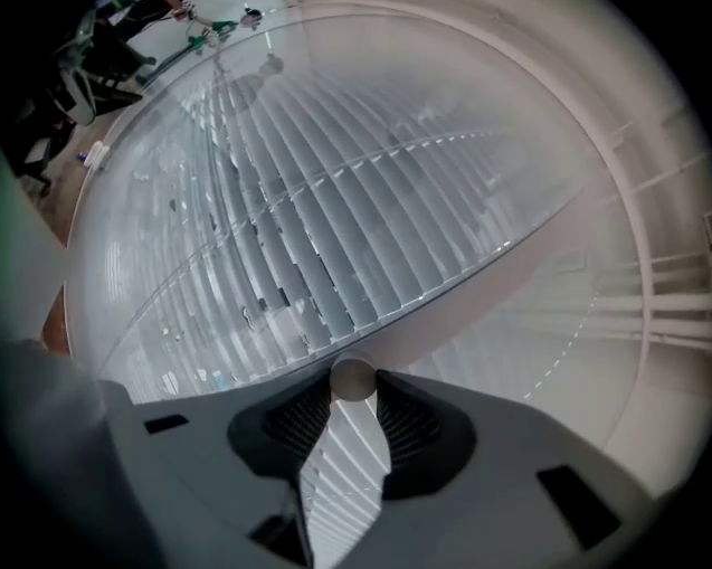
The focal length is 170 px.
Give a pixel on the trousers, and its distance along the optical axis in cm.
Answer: This photo doesn't show any trousers.
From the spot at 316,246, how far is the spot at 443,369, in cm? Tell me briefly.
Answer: The spot at 443,369 lies at a distance from the spot at 316,246 of about 16.3 centimeters.
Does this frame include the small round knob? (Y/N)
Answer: Y
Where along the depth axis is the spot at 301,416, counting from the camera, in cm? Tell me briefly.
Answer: The spot at 301,416 is at a depth of 6.7 centimeters.
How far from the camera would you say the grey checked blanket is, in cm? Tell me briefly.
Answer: The camera can't see the grey checked blanket from here.
